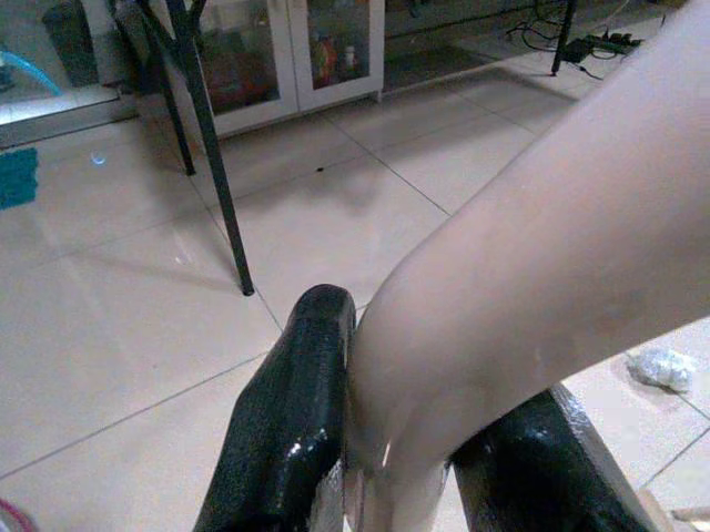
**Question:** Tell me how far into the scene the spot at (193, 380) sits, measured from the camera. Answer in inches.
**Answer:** 32.6

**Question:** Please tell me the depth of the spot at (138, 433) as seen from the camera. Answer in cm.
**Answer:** 76.1

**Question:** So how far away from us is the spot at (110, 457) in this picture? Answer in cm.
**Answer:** 73.4

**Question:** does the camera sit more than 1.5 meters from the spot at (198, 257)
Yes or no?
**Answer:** No

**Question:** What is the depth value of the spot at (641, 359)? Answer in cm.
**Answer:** 80.5

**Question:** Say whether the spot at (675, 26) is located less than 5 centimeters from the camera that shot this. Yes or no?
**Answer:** No

